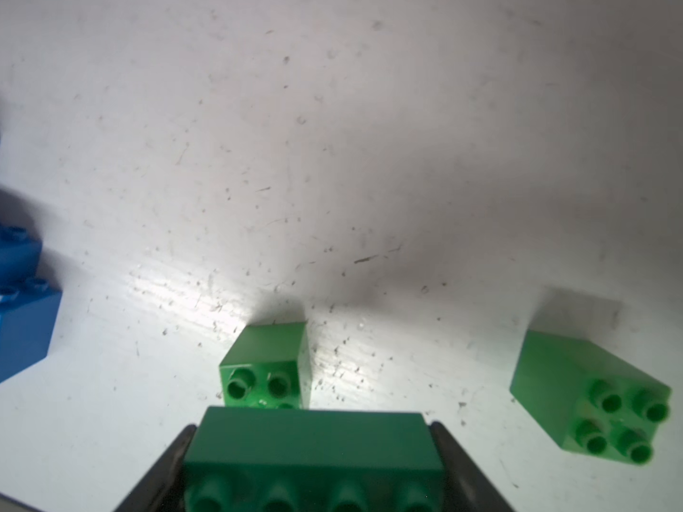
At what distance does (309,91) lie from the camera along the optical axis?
0.462 feet

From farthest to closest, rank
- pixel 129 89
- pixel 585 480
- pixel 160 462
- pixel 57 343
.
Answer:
pixel 585 480, pixel 57 343, pixel 129 89, pixel 160 462

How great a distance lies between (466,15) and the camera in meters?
0.139

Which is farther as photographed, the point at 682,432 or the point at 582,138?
the point at 682,432

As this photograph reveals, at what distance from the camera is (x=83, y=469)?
0.171 meters

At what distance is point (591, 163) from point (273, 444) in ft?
0.549

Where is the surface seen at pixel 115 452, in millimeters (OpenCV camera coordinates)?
(-127, 102, 169)

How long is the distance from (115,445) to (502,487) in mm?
212

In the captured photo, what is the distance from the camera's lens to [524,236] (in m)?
0.157

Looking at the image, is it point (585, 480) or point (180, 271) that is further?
point (585, 480)

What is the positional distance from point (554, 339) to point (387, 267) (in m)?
0.083

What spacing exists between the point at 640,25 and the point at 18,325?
0.293m

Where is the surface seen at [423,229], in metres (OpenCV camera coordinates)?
(0.037, -0.012, 0.154)

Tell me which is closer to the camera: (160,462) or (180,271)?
(160,462)

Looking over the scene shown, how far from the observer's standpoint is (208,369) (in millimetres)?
162

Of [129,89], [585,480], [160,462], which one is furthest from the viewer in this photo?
[585,480]

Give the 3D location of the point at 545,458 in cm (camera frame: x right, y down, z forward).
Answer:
(10.5, 9.8, 17.7)

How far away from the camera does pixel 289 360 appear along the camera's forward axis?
118mm

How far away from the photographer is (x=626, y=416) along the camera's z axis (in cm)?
13.0

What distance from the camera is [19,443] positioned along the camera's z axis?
0.167 metres

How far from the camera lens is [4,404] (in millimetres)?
163

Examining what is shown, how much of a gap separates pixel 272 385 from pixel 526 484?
151mm

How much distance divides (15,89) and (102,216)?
6.5 cm
